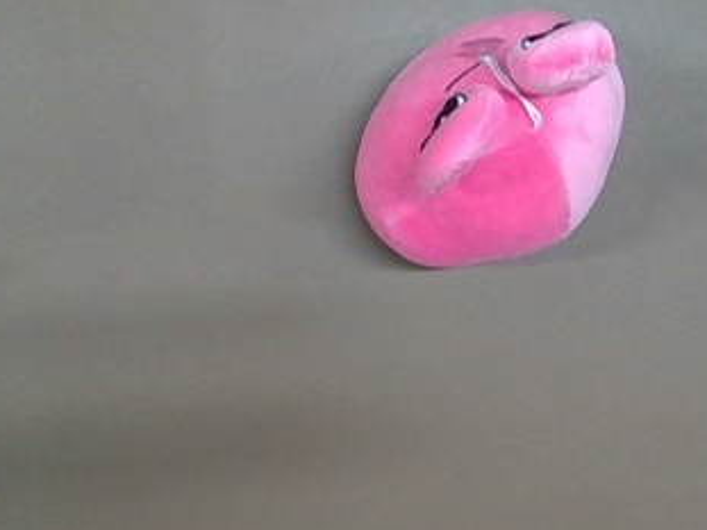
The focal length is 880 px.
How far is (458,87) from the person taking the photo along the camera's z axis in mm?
506

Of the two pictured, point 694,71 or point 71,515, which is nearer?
point 694,71

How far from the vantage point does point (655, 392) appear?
2.201ft

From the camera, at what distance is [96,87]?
64.5 centimetres

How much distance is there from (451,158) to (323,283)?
0.198 meters

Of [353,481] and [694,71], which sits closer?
[694,71]

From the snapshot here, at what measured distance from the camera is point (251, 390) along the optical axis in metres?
0.673

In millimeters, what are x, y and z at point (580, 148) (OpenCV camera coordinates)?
(137, -70, 523)

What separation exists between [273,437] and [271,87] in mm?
263

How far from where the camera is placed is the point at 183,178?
25.70 inches

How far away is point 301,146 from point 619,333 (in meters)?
0.280

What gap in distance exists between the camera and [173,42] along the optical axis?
2.100 ft

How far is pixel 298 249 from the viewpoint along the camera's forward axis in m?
0.659

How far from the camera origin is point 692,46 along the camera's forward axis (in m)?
0.636

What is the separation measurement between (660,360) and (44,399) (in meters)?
0.471

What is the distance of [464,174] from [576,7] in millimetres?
207

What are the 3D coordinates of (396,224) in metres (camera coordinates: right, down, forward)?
(0.028, -0.026, 0.562)

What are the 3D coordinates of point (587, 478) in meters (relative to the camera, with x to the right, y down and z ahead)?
(0.185, 0.169, 0.681)

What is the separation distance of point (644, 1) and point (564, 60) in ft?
0.712

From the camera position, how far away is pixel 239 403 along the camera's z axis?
2.214ft
